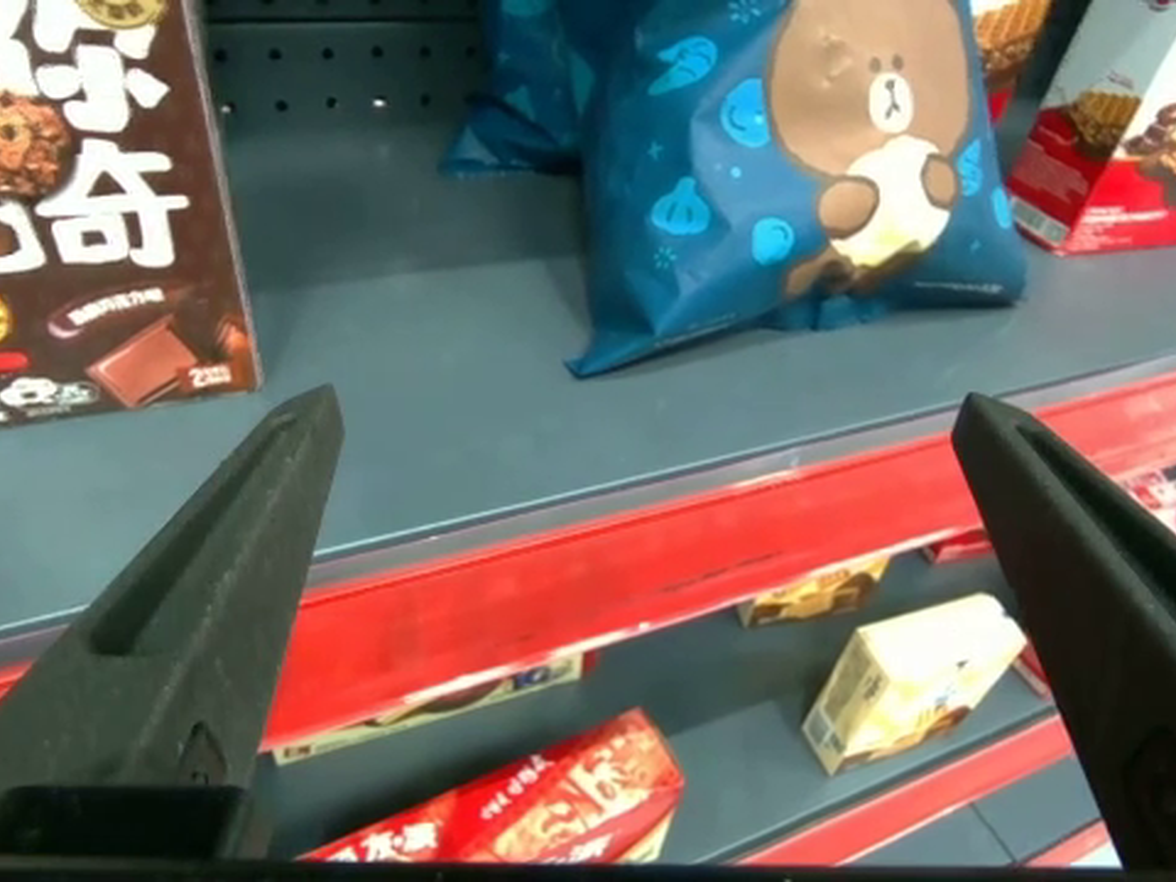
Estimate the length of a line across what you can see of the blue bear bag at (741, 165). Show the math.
Real span ~ 14.5 cm
Opposite edges: (586, 193), (989, 123)
Apparent span = sqrt((989 - 586)**2 + (193 - 123)**2) = 409 px
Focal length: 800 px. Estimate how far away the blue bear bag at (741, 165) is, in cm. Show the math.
Depth = focal length * real span / apparent span = 800 * 14.5 / 409 = 28.4 cm
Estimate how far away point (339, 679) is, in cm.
20.8
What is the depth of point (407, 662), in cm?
21.4
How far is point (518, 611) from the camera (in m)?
0.224
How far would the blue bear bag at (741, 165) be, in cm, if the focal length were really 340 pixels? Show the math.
Depth = focal length * real span / apparent span = 340 * 14.5 / 409 = 12.1 cm
